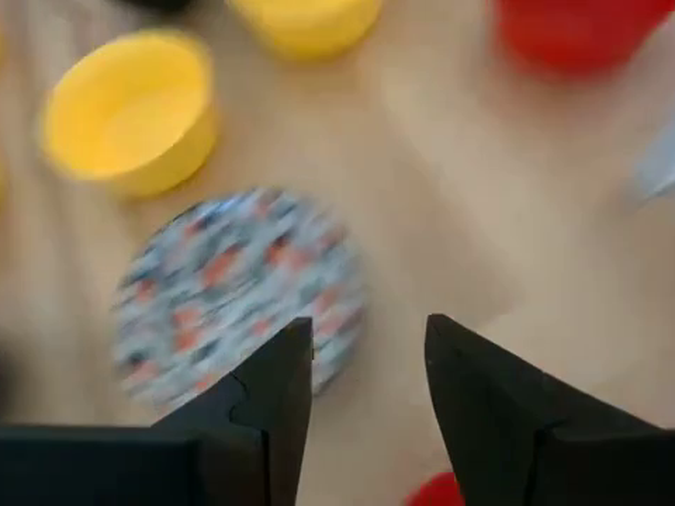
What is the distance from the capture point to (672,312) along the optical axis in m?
0.235

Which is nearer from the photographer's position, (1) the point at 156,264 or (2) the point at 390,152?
(1) the point at 156,264

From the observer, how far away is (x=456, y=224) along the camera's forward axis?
27.3 centimetres

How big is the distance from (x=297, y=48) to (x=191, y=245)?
16.9 cm

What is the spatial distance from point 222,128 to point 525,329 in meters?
0.242

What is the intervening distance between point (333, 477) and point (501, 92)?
257 mm

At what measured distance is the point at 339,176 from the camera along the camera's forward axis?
0.298 m

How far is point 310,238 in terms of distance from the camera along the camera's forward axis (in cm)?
24.9

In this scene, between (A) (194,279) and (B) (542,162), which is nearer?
(A) (194,279)

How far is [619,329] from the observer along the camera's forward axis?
0.774ft

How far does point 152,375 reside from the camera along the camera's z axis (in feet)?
0.788

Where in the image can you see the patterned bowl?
(238,301)

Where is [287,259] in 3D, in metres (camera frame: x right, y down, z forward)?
(-0.028, 0.003, 0.248)

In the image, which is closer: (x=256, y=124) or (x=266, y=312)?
(x=266, y=312)

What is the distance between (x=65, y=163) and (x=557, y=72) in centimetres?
31.9

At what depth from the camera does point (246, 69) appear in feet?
1.148

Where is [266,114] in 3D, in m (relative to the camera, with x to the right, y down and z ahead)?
(-0.052, -0.101, 0.329)

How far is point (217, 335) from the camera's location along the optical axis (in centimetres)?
24.3
